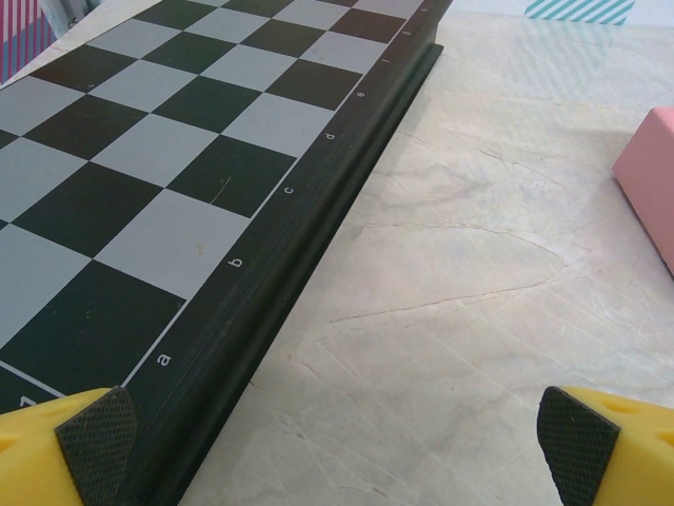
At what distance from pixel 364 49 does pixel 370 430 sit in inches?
8.12

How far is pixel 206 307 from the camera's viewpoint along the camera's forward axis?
0.131 meters

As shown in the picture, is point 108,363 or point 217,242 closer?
point 108,363

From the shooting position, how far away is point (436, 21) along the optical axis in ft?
0.908

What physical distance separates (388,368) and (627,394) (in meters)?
0.093

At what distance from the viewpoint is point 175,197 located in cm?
16.1

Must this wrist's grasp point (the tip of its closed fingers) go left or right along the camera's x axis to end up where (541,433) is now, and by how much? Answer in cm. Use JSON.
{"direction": "right", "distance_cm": 4.6}

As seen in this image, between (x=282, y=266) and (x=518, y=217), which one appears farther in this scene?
(x=518, y=217)

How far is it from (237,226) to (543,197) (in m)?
0.170

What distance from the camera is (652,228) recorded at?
0.204 m

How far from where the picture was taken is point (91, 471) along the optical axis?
0.078 m

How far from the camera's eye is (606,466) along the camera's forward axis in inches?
2.80

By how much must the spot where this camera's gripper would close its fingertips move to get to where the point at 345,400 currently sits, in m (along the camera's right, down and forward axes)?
(0.005, 0.019, 0.062)

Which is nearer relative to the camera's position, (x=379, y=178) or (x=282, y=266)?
(x=282, y=266)

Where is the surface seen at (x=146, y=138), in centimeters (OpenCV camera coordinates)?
(-8.3, -5.2, 18.5)

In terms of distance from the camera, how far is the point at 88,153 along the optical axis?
17.7 centimetres

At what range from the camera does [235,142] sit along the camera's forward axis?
184mm

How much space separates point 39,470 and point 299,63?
218mm

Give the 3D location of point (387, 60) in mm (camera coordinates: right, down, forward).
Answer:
(32, -110, 234)

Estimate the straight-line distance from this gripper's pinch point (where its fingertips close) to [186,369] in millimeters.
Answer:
50

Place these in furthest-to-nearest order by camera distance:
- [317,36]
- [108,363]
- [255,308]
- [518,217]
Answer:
[317,36] → [518,217] → [255,308] → [108,363]

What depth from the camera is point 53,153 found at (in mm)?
177

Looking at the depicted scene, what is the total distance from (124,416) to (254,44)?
0.723 ft

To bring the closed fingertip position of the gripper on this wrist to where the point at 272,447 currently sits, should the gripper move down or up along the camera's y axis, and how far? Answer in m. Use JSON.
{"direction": "down", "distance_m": 0.032}

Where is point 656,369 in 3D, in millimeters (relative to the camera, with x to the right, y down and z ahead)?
(131, 46, 165)

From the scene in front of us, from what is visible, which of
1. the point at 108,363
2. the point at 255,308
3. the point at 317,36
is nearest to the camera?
the point at 108,363

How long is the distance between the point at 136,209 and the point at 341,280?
0.090 meters
